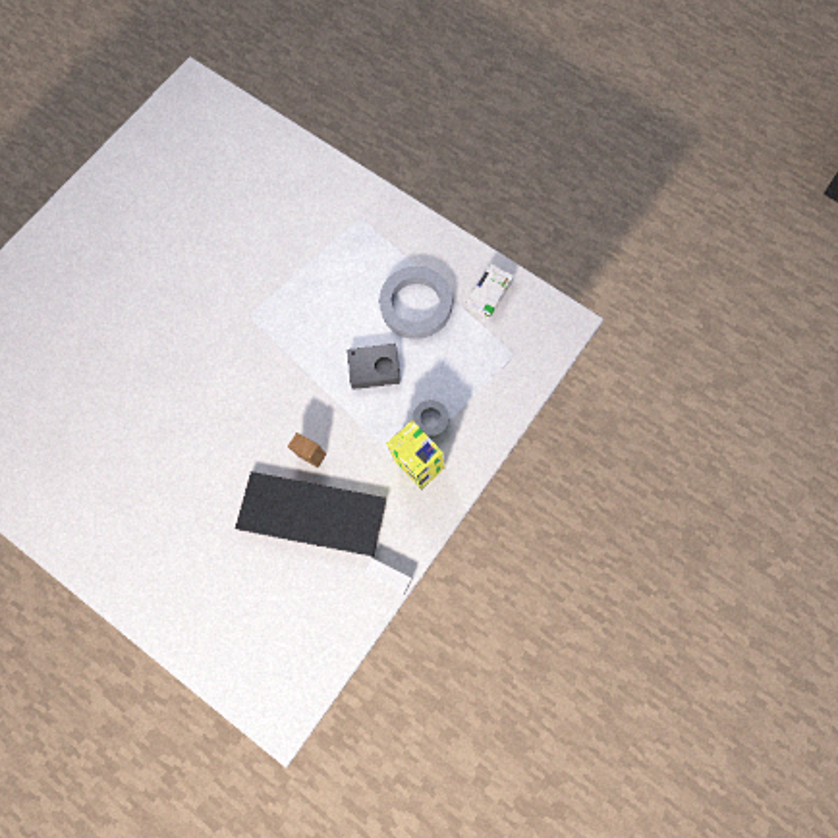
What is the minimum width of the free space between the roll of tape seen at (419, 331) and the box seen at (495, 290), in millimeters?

around 23 mm

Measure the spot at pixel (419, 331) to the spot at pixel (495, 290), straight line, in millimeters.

around 137 mm

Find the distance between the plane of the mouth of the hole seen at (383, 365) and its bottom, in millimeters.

around 14 mm

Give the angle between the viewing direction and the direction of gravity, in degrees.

around 16°

